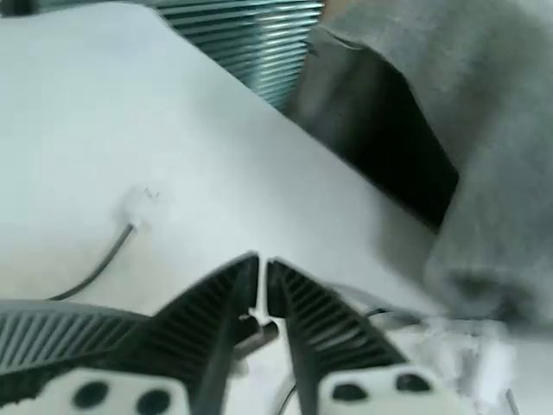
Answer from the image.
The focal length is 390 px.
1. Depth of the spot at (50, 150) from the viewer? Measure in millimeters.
I'd estimate 382 mm.
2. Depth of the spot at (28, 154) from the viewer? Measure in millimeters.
I'd estimate 374 mm.
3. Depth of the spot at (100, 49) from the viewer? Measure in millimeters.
I'd estimate 506 mm.
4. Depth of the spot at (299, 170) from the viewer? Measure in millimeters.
I'd estimate 452 mm.
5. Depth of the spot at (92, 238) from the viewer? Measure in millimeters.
I'd estimate 333 mm.
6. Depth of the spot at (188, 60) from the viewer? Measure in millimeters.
I'd estimate 538 mm.
